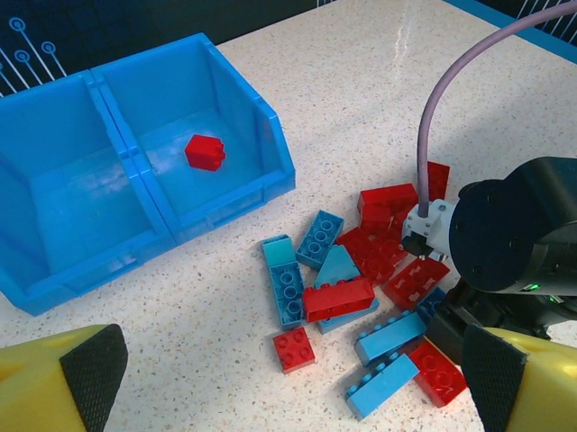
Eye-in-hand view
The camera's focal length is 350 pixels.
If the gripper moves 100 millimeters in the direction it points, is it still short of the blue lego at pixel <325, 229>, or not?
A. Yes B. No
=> A.
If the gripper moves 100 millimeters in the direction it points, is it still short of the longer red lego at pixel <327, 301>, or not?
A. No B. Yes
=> B.
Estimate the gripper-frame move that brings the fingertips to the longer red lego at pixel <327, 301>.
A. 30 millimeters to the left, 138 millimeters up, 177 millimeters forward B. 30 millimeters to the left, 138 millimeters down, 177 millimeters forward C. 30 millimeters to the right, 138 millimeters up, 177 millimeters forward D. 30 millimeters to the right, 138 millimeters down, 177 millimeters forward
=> D.
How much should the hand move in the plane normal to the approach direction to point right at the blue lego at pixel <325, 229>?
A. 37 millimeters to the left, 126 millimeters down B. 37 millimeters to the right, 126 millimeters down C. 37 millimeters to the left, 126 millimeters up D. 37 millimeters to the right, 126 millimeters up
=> B.
